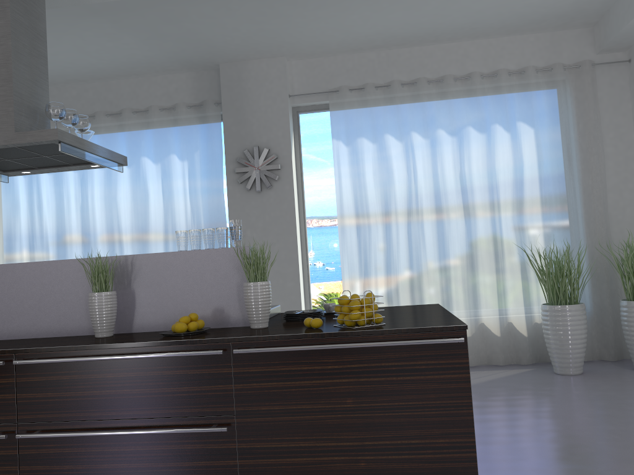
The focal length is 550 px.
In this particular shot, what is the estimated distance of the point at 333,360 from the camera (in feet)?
8.29

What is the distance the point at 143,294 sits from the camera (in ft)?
10.3

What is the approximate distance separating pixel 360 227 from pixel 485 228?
1309 mm

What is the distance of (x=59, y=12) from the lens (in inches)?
187

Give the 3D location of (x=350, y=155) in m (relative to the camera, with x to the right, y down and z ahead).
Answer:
(0.36, -0.89, 5.97)

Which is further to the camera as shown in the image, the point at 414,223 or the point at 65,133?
the point at 414,223

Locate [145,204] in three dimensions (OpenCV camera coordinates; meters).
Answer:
(-1.97, -0.38, 6.28)

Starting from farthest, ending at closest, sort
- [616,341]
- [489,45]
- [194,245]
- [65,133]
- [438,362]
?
[489,45], [616,341], [65,133], [194,245], [438,362]

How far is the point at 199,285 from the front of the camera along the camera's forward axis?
3.10 m

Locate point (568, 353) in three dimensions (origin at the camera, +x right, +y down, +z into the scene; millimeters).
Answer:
(2306, 1066, 5044)

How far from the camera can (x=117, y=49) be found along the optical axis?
5.58m

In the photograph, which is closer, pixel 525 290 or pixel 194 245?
pixel 194 245

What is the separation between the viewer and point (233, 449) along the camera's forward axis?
8.41 ft

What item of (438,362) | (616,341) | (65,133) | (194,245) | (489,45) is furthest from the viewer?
(489,45)

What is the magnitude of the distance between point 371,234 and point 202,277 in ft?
10.3

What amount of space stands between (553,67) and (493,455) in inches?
168

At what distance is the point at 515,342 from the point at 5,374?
4.72m

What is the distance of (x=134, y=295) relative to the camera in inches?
124

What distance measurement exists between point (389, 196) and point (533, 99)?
5.93 ft

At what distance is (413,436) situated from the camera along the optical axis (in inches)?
97.2

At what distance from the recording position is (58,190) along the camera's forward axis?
251 inches

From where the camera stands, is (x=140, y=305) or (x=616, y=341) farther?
(x=616, y=341)

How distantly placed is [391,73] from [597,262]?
296cm
